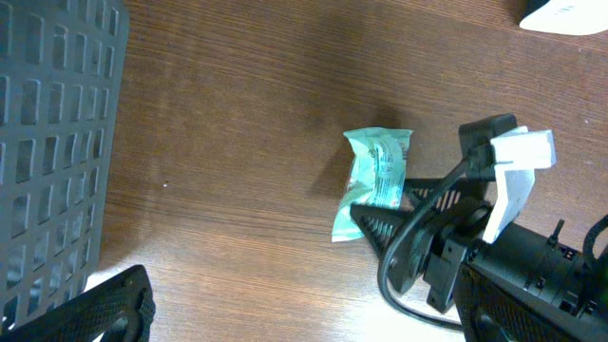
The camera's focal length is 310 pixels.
the grey plastic basket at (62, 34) separation from fingertips (centimetres) = 24.4
